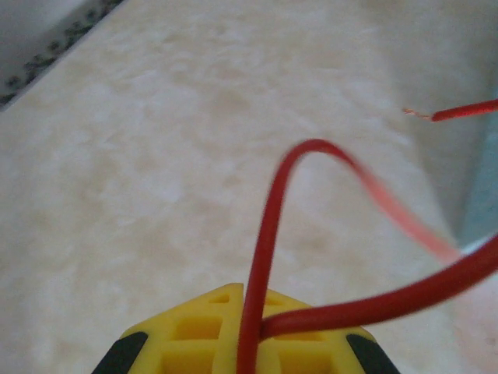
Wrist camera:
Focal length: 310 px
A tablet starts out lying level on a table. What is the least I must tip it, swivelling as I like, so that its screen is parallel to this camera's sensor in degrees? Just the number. 25
